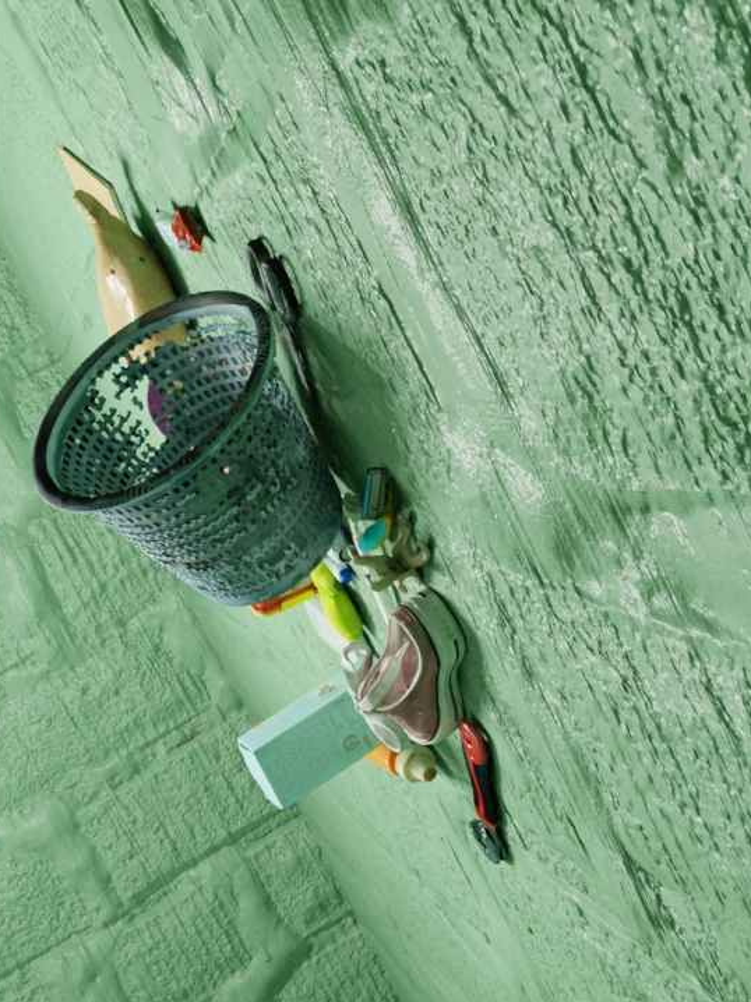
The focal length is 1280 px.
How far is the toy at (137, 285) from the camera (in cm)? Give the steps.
Opposite edges: (83, 190), (136, 360)
Real size parallel to the image plane: about 18.6 cm
Size in pixels = sqrt((136 - 83)^2 + (360 - 190)^2) = 178 px
Depth = focal length * real size / size in pixels = 1280 * 18.6 / 178 = 133.8 cm
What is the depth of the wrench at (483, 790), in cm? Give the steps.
Opposite edges: (468, 719), (493, 862)
Real size parallel to the image plane: about 13.5 cm
Size in pixels = sqrt((493 - 468)^2 + (862 - 719)^2) = 145 px
Depth = focal length * real size / size in pixels = 1280 * 13.5 / 145 = 119.2 cm
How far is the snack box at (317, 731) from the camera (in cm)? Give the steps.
Opposite edges: (254, 779), (358, 712)
Real size parallel to the image plane: about 12.8 cm
Size in pixels = sqrt((358 - 254)^2 + (779 - 712)^2) = 124 px
Depth = focal length * real size / size in pixels = 1280 * 12.8 / 124 = 132.1 cm
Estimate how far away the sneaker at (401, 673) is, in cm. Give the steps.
Opposite edges: (425, 588), (424, 745)
Real size parallel to the image plane: about 13.4 cm
Size in pixels = sqrt((425 - 424)^2 + (745 - 588)^2) = 157 px
Depth = focal length * real size / size in pixels = 1280 * 13.4 / 157 = 109.2 cm
